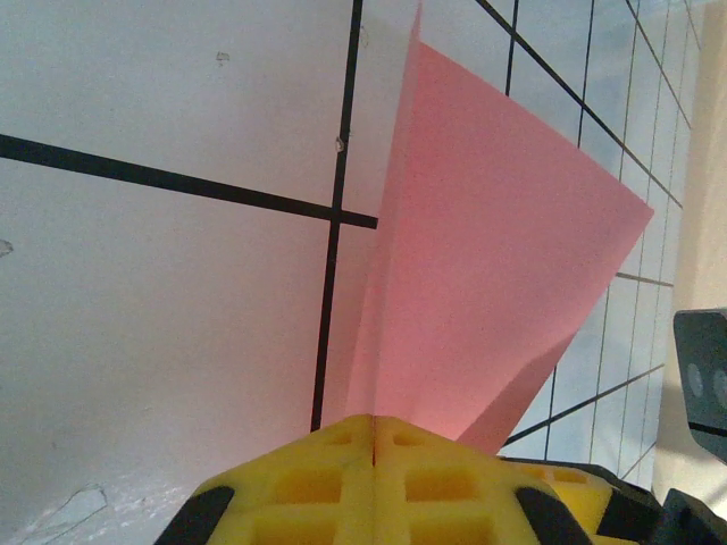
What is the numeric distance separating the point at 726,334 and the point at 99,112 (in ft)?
0.549

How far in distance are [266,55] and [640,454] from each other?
579 mm

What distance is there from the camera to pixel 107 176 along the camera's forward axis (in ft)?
0.294

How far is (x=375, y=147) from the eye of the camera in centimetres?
14.6

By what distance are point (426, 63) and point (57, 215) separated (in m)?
0.129

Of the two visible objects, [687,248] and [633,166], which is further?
[687,248]

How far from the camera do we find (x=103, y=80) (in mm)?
88

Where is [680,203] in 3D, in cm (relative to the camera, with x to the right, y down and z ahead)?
(39.8, -8.9, 55.5)

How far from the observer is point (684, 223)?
0.577 metres

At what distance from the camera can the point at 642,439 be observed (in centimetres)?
50.7

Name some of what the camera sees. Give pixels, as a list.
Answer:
- pink sheet [489, 250]

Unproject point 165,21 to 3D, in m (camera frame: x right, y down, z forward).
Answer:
(-0.042, -0.054, 0.095)

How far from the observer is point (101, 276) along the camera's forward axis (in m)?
0.091

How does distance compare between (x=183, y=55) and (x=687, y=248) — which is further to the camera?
(x=687, y=248)

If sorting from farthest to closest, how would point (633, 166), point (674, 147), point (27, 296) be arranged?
1. point (674, 147)
2. point (633, 166)
3. point (27, 296)

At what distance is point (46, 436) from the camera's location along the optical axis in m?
0.086

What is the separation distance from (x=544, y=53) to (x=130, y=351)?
0.786 feet

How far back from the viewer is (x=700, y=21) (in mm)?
541
